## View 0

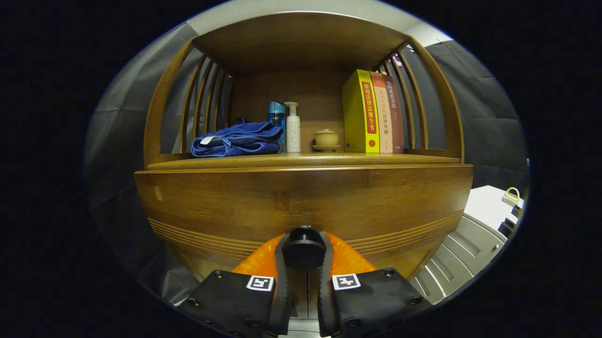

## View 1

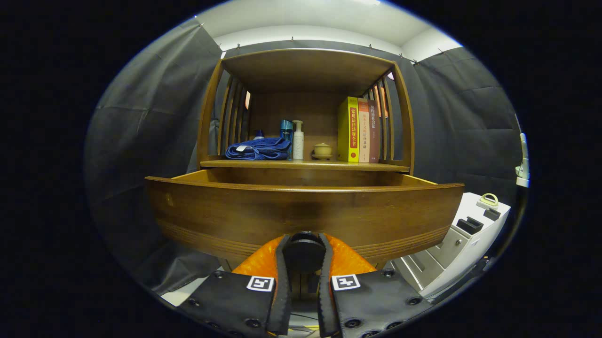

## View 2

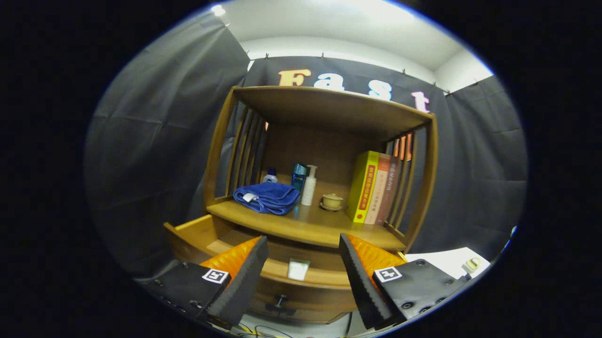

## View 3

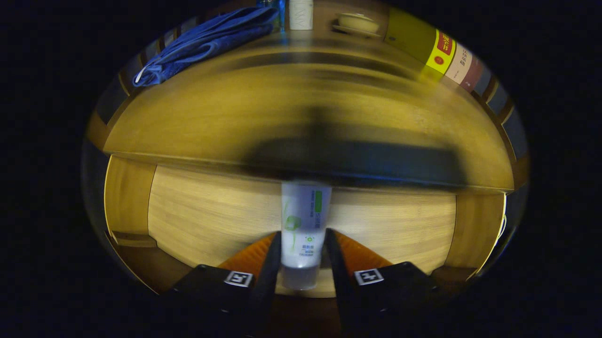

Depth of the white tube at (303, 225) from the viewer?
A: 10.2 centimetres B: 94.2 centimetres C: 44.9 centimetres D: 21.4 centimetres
A: 10.2 centimetres

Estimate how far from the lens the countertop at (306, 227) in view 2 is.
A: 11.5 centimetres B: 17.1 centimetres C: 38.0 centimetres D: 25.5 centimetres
C: 38.0 centimetres

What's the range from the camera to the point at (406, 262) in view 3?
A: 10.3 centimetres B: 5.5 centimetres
B: 5.5 centimetres

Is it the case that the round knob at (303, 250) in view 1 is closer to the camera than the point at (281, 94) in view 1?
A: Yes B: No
A: Yes

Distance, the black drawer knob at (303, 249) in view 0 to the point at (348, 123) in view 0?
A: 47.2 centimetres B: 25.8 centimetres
A: 47.2 centimetres

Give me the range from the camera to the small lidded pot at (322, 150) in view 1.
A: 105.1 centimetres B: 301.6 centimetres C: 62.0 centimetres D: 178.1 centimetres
C: 62.0 centimetres

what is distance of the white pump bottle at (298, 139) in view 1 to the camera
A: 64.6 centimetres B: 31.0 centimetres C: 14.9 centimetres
A: 64.6 centimetres

